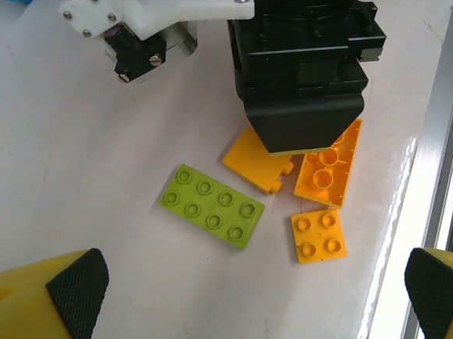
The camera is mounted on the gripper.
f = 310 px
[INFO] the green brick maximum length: 6.3 cm
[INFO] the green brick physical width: 3.1 cm
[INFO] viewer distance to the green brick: 20.1 cm
